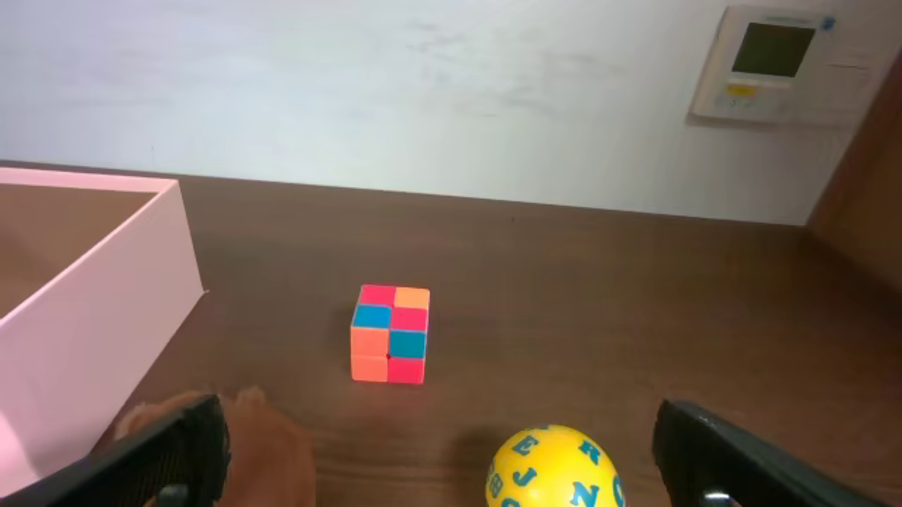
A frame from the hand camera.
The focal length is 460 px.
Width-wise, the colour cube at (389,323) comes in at 0.050 m.
